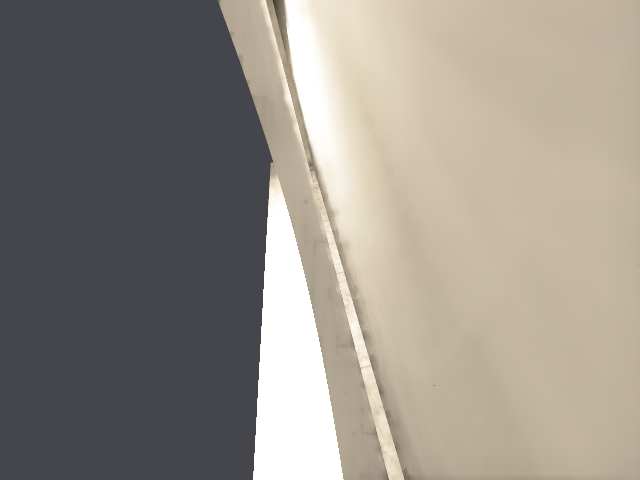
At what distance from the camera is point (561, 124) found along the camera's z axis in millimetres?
61

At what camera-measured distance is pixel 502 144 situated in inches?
3.16

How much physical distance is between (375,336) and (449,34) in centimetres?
73.0

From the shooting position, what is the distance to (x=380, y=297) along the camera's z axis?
1.391 ft

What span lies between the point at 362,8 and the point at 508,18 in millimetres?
150

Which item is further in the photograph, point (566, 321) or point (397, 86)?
point (397, 86)

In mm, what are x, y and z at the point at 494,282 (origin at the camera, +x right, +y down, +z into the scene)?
(78, 19, 103)

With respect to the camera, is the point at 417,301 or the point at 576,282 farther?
the point at 417,301

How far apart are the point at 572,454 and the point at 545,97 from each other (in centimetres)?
12.4

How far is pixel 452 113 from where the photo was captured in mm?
102

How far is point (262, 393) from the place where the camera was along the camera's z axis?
1478 mm

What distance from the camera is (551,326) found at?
3.13 inches

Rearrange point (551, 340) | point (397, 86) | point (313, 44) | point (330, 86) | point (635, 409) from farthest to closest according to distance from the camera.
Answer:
point (313, 44) > point (330, 86) > point (397, 86) > point (551, 340) > point (635, 409)

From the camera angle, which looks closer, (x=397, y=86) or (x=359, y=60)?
(x=397, y=86)

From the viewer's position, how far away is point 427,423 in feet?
1.004

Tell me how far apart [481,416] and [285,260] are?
2231 mm

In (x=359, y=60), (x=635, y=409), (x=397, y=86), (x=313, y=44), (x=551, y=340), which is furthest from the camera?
(x=313, y=44)

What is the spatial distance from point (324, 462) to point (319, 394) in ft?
0.988

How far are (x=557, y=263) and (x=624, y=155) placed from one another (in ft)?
0.112

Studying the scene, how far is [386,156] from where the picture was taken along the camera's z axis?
20.0 cm

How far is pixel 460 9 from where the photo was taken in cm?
8.3

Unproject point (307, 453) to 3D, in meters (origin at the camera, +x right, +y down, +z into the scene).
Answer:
(-0.066, 1.133, 1.221)

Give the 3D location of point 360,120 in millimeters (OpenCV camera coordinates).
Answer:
(45, -131, 253)
